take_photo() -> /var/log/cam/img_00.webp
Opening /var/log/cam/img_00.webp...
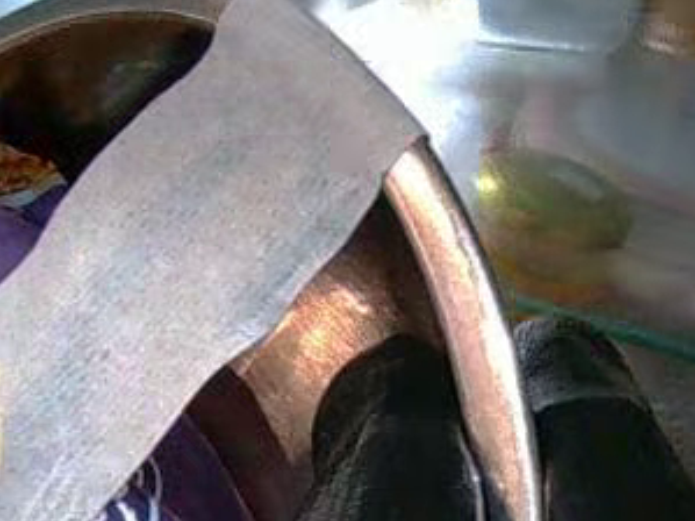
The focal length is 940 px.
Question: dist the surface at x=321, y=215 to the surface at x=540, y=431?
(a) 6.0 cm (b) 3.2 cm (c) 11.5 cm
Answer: b

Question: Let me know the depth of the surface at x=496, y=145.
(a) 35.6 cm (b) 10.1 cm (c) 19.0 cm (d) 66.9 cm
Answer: a

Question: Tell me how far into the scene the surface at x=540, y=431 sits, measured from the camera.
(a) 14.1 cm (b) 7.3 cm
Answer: b

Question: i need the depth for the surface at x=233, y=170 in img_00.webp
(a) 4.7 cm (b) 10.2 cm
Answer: b

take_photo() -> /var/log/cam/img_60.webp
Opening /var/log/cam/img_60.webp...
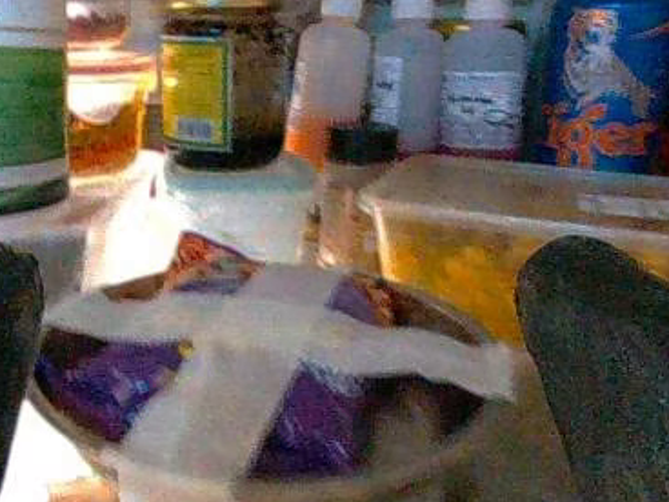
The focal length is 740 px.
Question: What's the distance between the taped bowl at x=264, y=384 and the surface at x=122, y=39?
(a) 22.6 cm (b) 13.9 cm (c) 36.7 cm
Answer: a

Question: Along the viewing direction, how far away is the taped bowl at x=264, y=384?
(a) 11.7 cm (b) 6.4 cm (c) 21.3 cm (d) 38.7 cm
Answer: c

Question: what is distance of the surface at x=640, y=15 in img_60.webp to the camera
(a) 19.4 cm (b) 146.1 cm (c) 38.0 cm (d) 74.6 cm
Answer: c

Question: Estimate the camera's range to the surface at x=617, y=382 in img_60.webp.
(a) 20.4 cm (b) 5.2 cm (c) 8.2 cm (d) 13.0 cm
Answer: c

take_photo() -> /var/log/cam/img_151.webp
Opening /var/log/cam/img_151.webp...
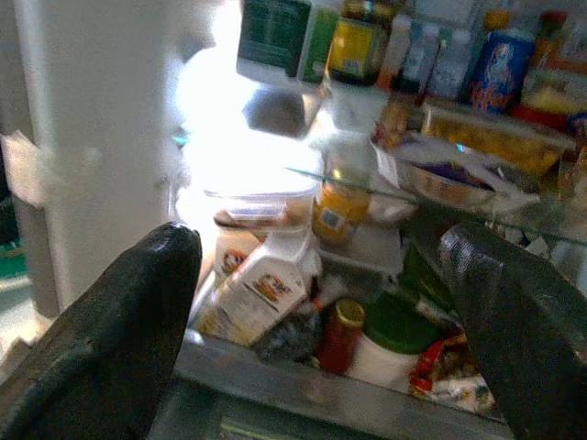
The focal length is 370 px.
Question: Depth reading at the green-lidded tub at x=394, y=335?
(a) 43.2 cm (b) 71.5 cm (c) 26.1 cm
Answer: a

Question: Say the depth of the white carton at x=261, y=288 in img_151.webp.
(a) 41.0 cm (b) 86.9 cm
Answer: a

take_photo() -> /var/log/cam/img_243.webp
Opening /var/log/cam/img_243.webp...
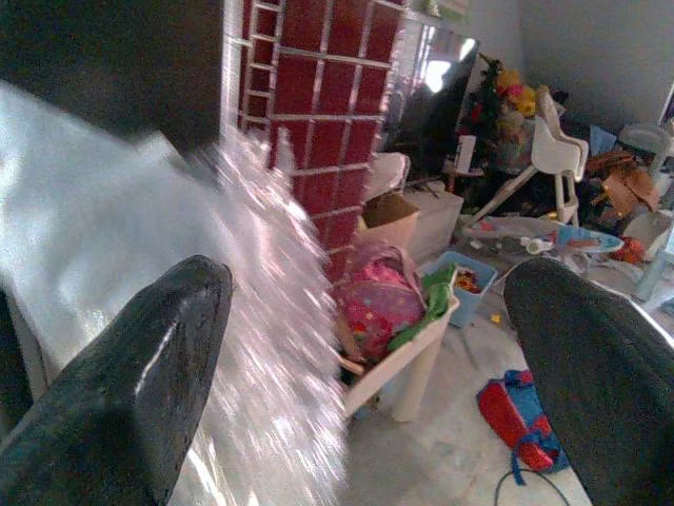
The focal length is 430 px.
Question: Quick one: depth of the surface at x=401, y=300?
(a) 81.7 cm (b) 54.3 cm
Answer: a

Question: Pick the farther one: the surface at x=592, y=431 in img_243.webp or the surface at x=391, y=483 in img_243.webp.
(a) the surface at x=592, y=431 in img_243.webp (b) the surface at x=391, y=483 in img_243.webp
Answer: b

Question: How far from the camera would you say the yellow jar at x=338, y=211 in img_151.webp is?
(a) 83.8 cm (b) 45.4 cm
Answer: b

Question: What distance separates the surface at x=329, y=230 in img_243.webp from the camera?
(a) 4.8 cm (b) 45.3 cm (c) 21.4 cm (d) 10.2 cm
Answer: b

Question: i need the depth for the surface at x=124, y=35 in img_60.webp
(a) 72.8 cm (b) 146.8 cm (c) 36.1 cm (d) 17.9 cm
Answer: c

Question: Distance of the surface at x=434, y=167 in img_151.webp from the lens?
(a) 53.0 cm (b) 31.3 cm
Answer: b

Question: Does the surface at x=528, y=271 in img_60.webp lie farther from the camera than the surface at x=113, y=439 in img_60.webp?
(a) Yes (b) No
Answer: b

